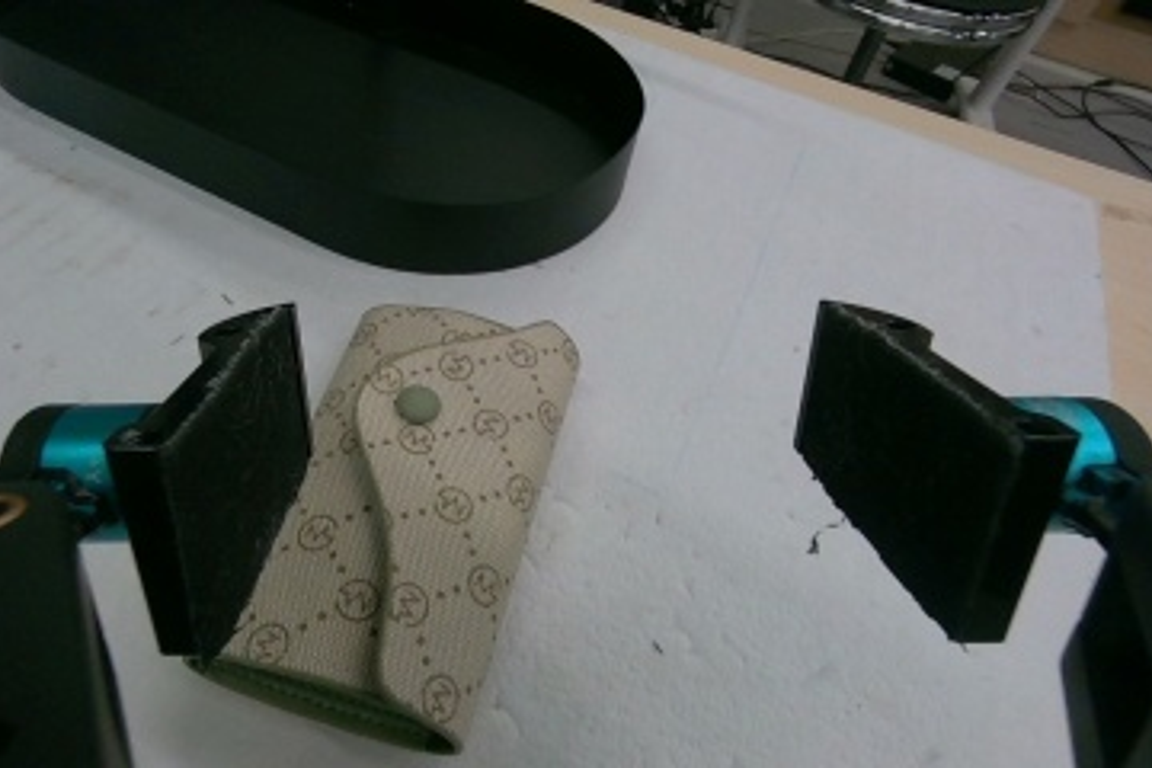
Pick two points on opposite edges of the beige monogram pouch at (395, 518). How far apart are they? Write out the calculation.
True size: about 10.4 cm
Opposite edges: (329, 718), (463, 314)
Size in pixels = sqrt((463 - 329)^2 + (718 - 314)^2) = 426 px
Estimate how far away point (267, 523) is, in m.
0.10
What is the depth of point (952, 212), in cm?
29.6
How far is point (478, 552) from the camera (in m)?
0.15
